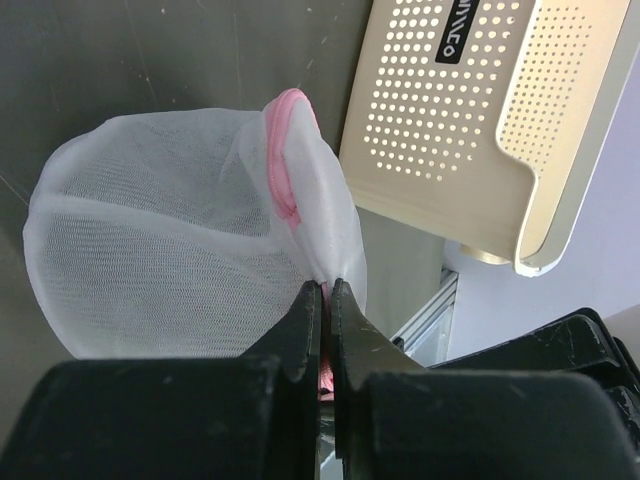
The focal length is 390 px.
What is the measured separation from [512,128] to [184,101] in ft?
1.455

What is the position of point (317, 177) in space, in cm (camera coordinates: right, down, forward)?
(-0.3, -2.5, 15.4)

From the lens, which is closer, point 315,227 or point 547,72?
point 315,227

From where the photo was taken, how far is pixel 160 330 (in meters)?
0.171

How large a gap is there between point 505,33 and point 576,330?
0.782 feet

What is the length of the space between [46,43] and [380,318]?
513 millimetres

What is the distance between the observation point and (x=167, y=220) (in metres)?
0.179

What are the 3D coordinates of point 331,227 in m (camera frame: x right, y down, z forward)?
(0.002, -0.005, 0.151)

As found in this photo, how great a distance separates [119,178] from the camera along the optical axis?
190mm

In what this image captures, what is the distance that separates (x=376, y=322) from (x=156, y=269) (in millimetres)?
461

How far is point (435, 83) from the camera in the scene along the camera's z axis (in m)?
0.324

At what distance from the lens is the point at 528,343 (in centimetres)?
16.0

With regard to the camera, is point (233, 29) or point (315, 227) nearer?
point (315, 227)

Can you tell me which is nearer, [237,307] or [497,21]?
[237,307]

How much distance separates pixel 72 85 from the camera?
0.711 feet

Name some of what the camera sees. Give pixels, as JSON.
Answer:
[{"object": "mesh", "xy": [161, 249]}]

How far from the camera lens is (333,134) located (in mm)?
392

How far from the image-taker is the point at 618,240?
584mm
